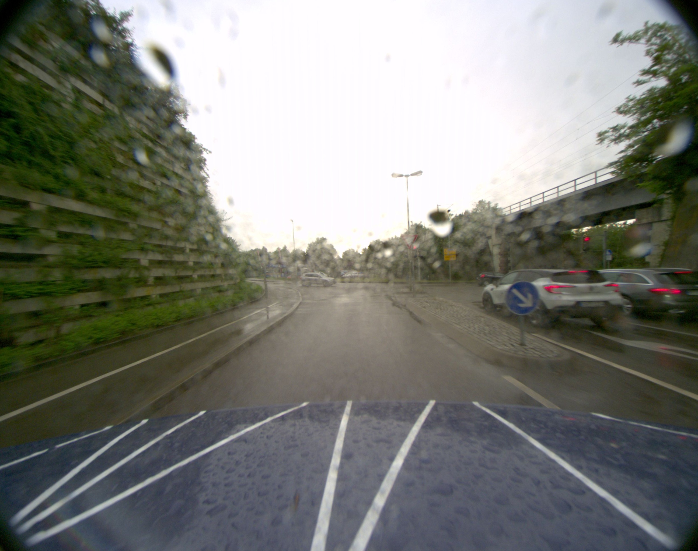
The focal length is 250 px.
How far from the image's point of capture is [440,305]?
1084 cm

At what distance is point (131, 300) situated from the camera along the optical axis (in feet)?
23.7

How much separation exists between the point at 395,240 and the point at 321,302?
128 ft

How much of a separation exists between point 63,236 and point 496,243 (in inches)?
1634

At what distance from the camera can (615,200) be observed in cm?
1986

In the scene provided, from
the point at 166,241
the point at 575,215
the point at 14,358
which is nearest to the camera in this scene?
the point at 14,358

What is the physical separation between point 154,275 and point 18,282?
3442mm

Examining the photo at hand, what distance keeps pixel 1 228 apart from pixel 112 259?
5.92 ft

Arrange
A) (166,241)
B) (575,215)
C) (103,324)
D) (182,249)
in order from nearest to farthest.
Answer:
(103,324) → (166,241) → (182,249) → (575,215)

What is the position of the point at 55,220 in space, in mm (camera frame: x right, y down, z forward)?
(-6992, -1360, 5811)

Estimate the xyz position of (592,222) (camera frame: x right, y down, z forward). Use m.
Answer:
(26.18, -5.98, 26.53)

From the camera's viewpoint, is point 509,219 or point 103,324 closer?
point 103,324

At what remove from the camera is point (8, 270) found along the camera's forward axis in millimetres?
4948

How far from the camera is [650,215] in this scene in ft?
54.2

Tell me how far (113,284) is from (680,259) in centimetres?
2156

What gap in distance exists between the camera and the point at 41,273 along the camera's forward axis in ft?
17.2

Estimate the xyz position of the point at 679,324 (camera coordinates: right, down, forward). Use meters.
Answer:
(9.27, 1.31, 6.90)

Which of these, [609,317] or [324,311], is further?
[324,311]

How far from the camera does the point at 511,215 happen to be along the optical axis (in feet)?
104

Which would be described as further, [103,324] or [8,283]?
[103,324]

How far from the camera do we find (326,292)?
20.3 m

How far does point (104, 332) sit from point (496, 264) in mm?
41072

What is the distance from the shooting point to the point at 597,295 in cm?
563
